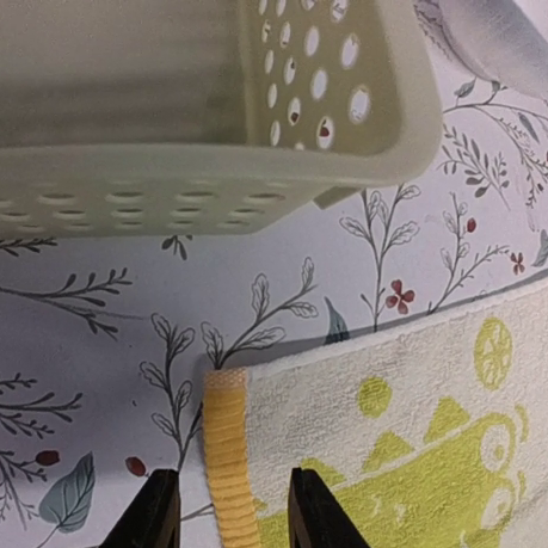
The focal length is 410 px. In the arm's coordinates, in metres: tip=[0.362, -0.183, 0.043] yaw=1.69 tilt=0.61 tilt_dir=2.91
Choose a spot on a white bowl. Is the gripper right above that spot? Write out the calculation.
White bowl: at (543, 48)
Where the gripper would land: (208, 446)
Offset right in the image ≈ 0.133 m
Offset up in the image ≈ 0.154 m
Image right, in the arm's axes = (cos(yaw), sin(yaw)) = (cos(1.69), sin(1.69)) = (-0.119, 0.993)
Image up, in the arm's axes = (-sin(yaw), cos(yaw)) = (-0.993, -0.119)
Move = offset right * image right + offset up * image up = 0.133 * (-0.119, 0.993) + 0.154 * (-0.993, -0.119) = (-0.169, 0.114) m
Target = tip + move = (0.362, -0.183) + (-0.169, 0.114) = (0.193, -0.069) m
Length of the move = sqrt((-0.169)^2 + 0.114^2) = 0.204 m
Lined up (within 0.02 m)? 0.204 >= 0.02, so no
